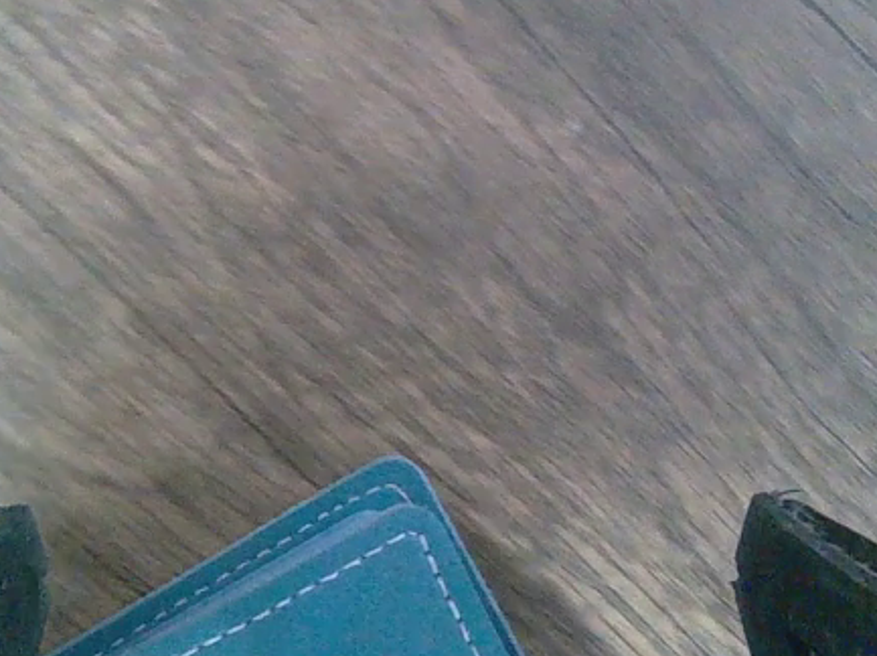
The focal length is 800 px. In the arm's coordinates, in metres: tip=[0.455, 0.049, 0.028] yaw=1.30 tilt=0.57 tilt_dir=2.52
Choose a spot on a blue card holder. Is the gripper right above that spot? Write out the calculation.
Blue card holder: at (349, 622)
Spot straight below the gripper: (375, 534)
Offset right in the image ≈ -0.004 m
Offset up in the image ≈ -0.012 m
Image right, in the arm's axes = (cos(yaw), sin(yaw)) = (cos(1.30), sin(1.30)) = (0.267, 0.964)
Image up, in the arm's axes = (-sin(yaw), cos(yaw)) = (-0.964, 0.267)
Move = offset right × image right + offset up × image up = -0.004 × (0.267, 0.964) + (-0.012) × (-0.964, 0.267) = (0.011, -0.007) m
New position = tip + move = (0.455, 0.049) + (0.011, -0.007) = (0.466, 0.042) m
Length of the move = √(0.011² + (-0.007)²) = 0.013 m
Lined up (within 0.02 m)? 0.013 < 0.02, so yes
